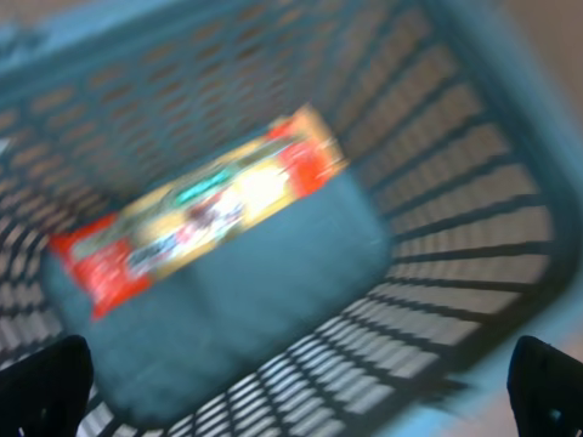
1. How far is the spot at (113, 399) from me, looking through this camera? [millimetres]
~402 millimetres
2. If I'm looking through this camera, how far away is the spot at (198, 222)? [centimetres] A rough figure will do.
~43 centimetres
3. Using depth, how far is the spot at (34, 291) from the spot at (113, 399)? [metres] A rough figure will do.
~0.13 metres
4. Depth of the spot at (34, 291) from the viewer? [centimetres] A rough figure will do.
~38 centimetres
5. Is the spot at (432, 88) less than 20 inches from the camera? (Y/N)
Y
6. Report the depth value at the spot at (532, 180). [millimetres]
~273 millimetres
